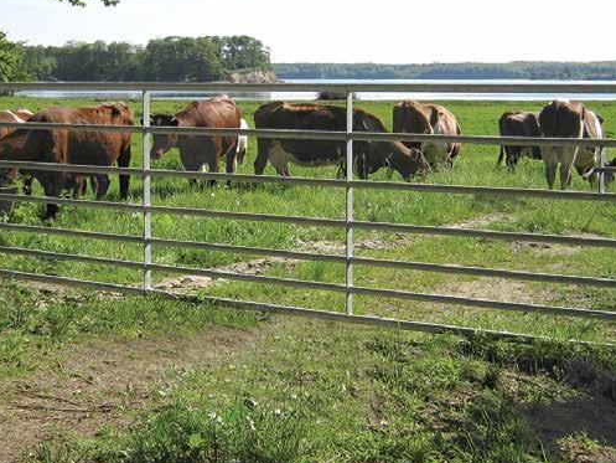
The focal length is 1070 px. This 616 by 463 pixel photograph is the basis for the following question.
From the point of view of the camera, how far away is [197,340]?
7638 mm

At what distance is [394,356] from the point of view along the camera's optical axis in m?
7.10

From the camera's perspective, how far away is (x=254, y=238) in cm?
1140

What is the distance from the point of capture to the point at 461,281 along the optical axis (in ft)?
33.7

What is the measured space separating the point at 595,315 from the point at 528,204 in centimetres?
860

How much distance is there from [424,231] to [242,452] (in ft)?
10.8

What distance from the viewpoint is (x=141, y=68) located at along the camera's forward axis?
76939 millimetres

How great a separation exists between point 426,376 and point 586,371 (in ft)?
3.31

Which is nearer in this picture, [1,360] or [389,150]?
[1,360]

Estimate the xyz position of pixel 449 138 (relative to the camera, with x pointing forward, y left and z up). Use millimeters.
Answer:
(7686, -1014, 667)

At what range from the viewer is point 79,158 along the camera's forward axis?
1732 centimetres

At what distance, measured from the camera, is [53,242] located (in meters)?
11.2

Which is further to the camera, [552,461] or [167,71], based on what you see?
[167,71]

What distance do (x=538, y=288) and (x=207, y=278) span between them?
3049 millimetres

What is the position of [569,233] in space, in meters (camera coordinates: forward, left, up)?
(13.03, -3.18, -0.03)

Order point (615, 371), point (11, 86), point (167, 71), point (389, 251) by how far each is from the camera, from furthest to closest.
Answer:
point (167, 71)
point (389, 251)
point (11, 86)
point (615, 371)

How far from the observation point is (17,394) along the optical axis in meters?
6.43

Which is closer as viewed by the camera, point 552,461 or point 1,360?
point 552,461

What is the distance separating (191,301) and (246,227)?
3543 millimetres

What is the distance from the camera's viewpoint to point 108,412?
236 inches

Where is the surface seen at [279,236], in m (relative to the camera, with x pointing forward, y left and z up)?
(11.59, 0.31, -0.05)

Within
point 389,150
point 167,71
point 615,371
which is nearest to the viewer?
point 615,371

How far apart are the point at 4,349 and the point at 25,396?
106 centimetres
